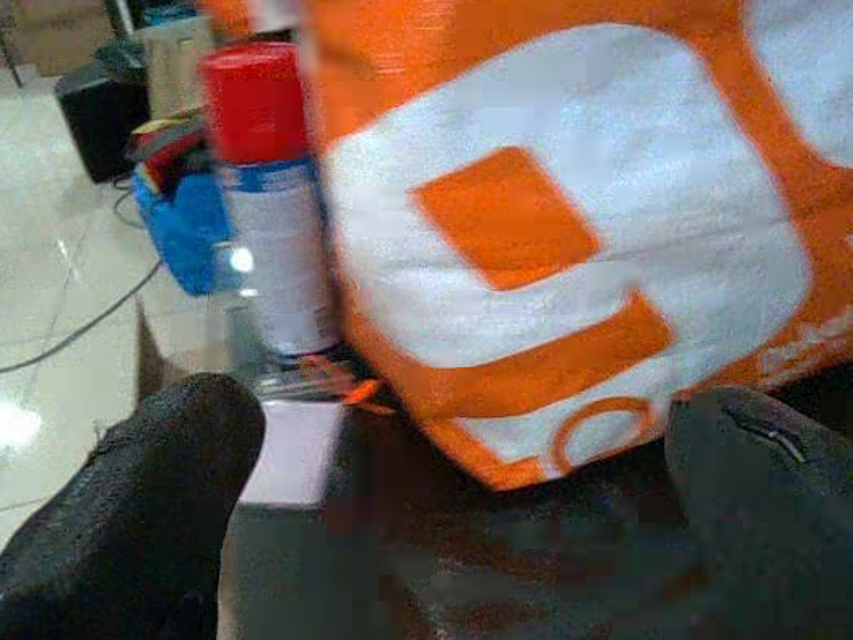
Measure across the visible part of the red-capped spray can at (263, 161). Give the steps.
Actual size: about 19.0 cm
Edges: (245, 44), (294, 355)
Apparent size = sqrt((294 - 245)^2 + (355 - 44)^2) = 315 px
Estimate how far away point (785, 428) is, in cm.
7.8
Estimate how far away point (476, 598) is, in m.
0.31
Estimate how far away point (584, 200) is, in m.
0.26
